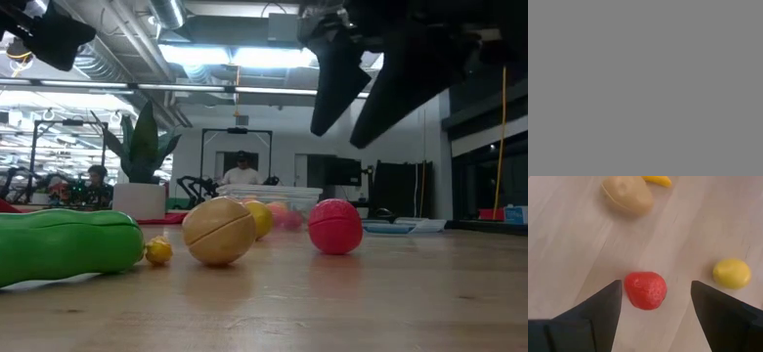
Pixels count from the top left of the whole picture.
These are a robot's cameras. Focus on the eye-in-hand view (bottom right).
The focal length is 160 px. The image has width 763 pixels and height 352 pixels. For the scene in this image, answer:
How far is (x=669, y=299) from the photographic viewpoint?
21.6 cm

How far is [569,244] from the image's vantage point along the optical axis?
0.166 m

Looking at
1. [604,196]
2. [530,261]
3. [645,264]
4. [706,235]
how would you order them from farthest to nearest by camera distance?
[706,235] > [645,264] > [604,196] > [530,261]

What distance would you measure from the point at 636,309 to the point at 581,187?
154 mm

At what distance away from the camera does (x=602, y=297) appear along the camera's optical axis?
0.075 meters

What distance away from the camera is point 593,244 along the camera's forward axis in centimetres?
17.5

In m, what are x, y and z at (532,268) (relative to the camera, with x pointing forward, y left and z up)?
(0.154, 0.114, -0.005)

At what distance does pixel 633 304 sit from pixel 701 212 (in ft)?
0.524

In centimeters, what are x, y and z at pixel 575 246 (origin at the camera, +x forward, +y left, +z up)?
(16.8, 7.6, 1.9)

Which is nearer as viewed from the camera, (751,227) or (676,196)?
(676,196)

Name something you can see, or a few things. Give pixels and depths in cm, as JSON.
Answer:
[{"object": "red strawberry", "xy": [645, 289], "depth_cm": 15.9}, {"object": "tan potato", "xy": [628, 195], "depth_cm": 15.2}, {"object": "yellow lemon", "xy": [731, 273], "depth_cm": 20.9}]

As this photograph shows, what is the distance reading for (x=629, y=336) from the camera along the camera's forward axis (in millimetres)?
197

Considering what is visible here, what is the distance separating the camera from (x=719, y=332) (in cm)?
7.3

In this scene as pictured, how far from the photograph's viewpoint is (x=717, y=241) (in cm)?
24.3

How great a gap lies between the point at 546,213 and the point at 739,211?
0.271m

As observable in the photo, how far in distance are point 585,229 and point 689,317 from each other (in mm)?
183

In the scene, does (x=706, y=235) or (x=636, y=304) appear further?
(x=706, y=235)

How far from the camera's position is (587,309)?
6.3 cm
